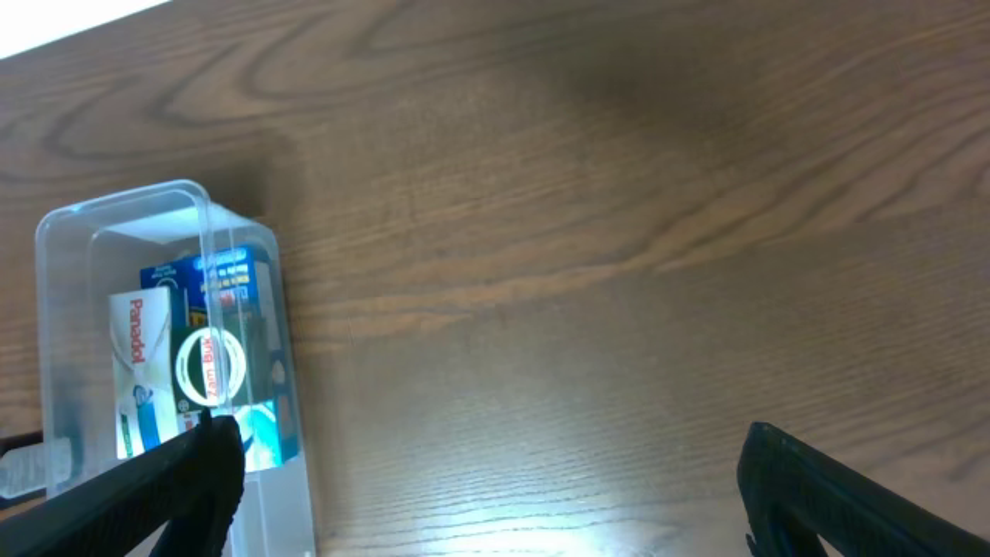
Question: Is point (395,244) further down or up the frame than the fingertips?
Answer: up

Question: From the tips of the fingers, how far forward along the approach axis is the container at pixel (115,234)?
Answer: approx. 287 mm

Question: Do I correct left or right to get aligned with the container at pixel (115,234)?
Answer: left

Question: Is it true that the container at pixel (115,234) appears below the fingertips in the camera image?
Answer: no

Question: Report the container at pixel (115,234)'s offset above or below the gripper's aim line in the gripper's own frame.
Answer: down: 58 mm

